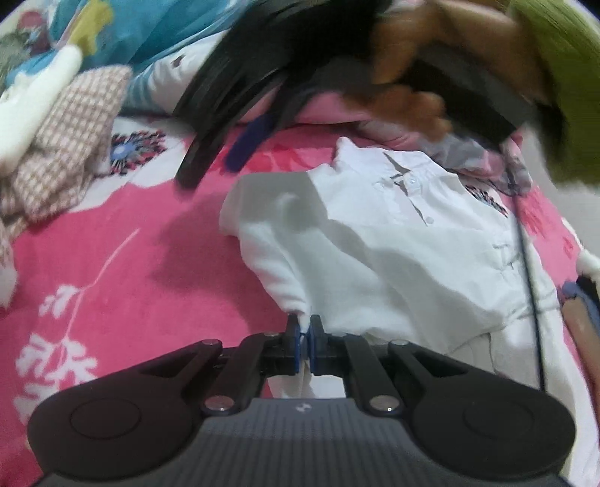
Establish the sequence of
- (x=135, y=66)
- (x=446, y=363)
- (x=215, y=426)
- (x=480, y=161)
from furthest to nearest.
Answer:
1. (x=480, y=161)
2. (x=135, y=66)
3. (x=446, y=363)
4. (x=215, y=426)

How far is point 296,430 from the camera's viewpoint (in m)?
0.050

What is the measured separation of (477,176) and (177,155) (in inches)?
20.53

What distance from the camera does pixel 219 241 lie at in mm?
231

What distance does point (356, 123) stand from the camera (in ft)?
1.454

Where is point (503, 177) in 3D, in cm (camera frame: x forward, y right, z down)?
(46.0, 42.4, -16.0)

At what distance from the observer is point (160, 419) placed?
0.161 ft

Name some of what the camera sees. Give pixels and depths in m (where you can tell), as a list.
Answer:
- black cable (533, 303)
- pink flowered bedsheet (131, 262): 0.195 m
- green sleeve (563, 75)
- white button-up shirt (394, 239)
- checked beige garment (63, 149)

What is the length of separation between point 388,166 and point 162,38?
1.376 ft

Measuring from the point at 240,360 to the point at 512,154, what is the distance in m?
0.616

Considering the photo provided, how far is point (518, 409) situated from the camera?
0.045 metres

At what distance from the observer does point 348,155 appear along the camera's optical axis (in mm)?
365

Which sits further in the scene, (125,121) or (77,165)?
(125,121)

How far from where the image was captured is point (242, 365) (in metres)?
0.078

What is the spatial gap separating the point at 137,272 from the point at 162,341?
0.064 meters

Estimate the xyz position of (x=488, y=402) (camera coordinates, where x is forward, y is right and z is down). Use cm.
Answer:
(5.1, 4.7, 3.7)

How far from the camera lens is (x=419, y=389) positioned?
6.3 cm

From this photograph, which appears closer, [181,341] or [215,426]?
[215,426]
